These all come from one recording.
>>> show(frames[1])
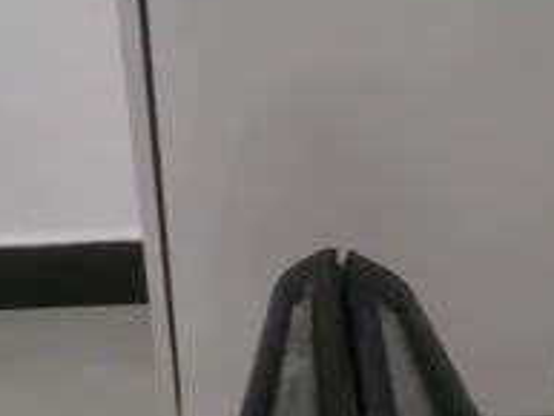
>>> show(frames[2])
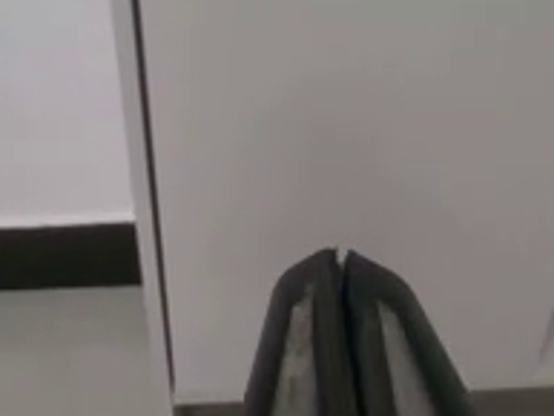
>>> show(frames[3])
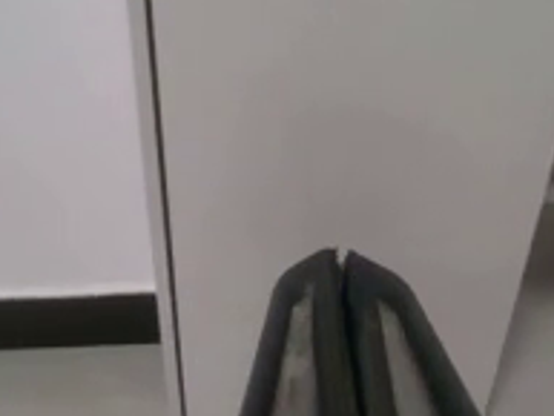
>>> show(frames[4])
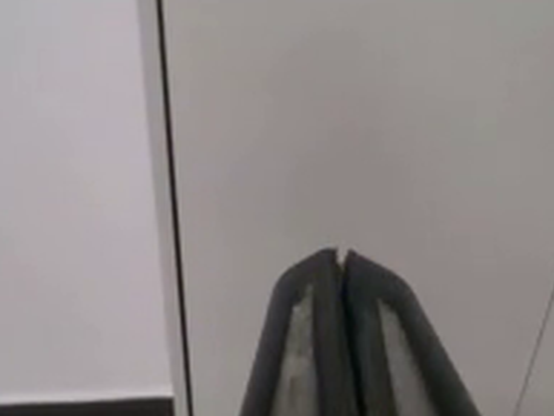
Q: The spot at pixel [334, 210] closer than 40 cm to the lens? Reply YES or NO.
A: NO
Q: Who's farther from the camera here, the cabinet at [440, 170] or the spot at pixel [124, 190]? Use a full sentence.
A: From the camera's viewpoint, the farther of the cabinet at [440, 170] and the spot at pixel [124, 190] is the spot at pixel [124, 190].
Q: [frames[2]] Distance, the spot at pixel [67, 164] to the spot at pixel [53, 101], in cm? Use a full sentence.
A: The direct distance between the spot at pixel [67, 164] and the spot at pixel [53, 101] works out to 5.8 cm.
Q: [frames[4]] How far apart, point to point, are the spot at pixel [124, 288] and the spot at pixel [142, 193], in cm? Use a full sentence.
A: A string stretched from the spot at pixel [124, 288] to the spot at pixel [142, 193] would measure 11.7 cm.
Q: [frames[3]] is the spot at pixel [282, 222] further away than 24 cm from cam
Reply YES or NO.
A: YES
